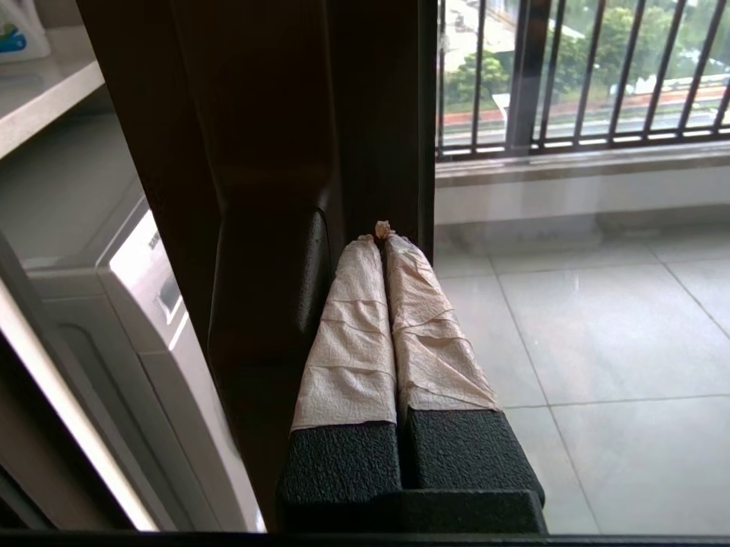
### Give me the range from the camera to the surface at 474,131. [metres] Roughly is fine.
I'd say 1.8 meters.

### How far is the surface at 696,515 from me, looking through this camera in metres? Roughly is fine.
Roughly 1.1 meters.

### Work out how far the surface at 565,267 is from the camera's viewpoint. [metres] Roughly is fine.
1.8 meters, roughly.

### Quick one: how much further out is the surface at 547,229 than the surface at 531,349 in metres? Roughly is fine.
That's about 0.4 meters.

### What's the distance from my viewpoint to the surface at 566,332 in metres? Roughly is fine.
It's roughly 1.6 meters from the lens.

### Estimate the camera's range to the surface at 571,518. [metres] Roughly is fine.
The depth is 1.1 meters.

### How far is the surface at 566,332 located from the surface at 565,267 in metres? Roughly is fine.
Straight line: 0.3 meters.

